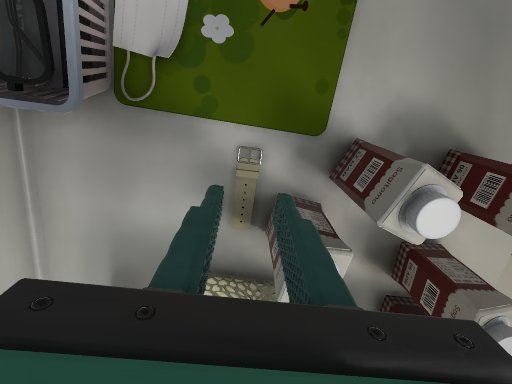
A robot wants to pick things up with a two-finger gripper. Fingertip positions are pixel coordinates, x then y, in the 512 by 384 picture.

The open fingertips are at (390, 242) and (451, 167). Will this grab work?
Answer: Yes

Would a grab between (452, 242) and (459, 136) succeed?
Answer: No

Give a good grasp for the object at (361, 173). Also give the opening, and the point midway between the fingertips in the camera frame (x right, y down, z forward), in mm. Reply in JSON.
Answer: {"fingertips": [[409, 146], [412, 249]], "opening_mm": 87, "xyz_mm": [119, 7, 210]}

